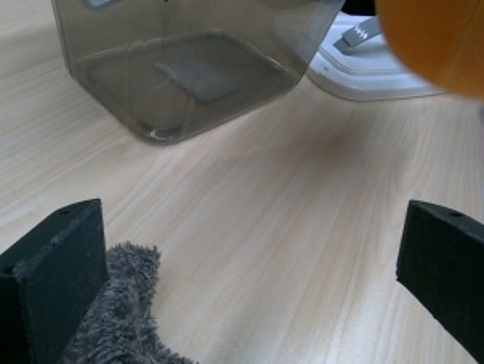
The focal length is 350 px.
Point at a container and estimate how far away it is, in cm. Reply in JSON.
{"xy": [181, 61], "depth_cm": 19.9}
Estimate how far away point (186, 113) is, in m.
0.235
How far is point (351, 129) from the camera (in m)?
0.320
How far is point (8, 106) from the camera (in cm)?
24.4
